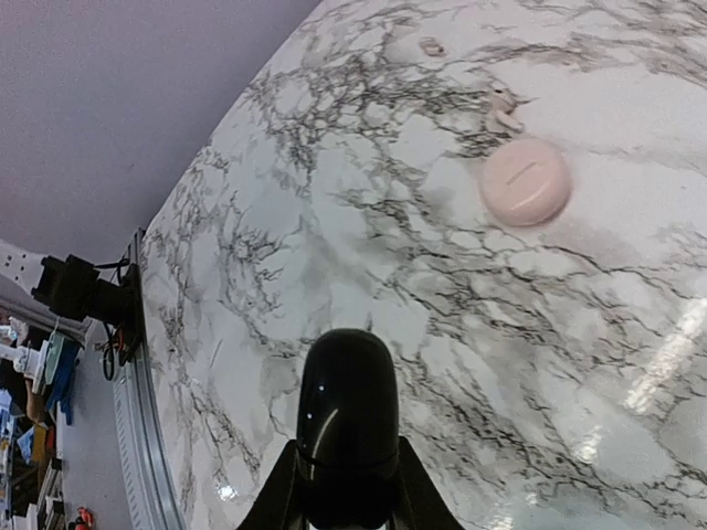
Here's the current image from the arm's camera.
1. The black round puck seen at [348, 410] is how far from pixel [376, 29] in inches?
about 17 inches
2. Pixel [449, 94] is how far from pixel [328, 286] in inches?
about 7 inches
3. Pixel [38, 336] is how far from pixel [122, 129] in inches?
about 39 inches
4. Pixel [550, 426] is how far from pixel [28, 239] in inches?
about 34 inches
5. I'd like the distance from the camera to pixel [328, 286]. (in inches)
about 10 inches
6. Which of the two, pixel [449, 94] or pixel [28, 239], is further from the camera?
pixel [28, 239]
